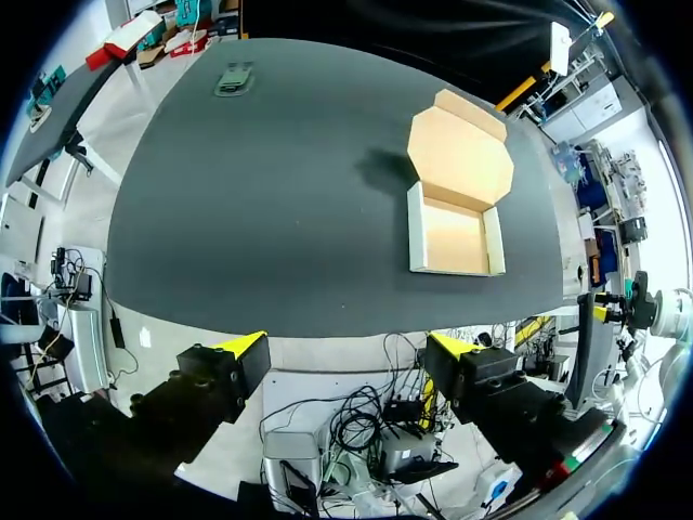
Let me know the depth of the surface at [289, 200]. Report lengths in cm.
32.4 cm
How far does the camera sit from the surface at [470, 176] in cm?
35.7 cm
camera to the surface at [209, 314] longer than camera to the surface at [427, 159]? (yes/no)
No
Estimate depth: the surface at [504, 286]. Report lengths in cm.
41.2 cm
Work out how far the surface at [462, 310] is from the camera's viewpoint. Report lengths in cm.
37.0 cm
